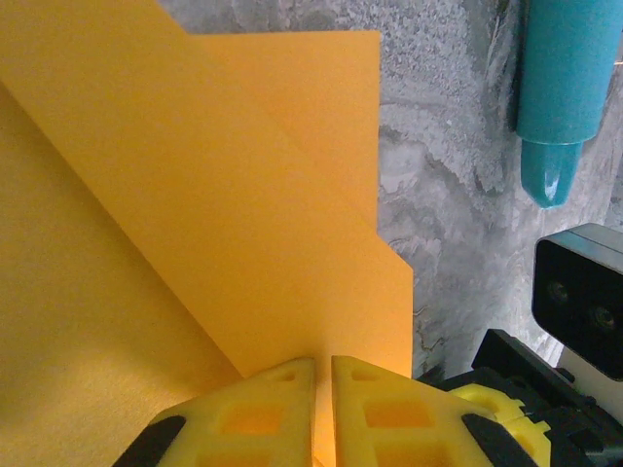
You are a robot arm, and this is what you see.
Q: Quick one: depth of pixel (304, 292)? [millimeters]
A: 81 millimeters
Q: Which is at a greater distance from the camera, pixel (138, 48) or pixel (535, 291)?
A: Pixel (535, 291)
Q: Pixel (391, 20): more than 52 millimeters from the lens or not?
A: Yes
Q: Give me the depth of pixel (459, 432). [millimeters]
A: 58 millimeters
Q: Let me check the distance from pixel (304, 292) to pixel (535, 291). [millimeters]
A: 118 millimeters
Q: Relative to pixel (337, 100), how far back does pixel (507, 329) sit? [millimeters]
A: 170 millimeters
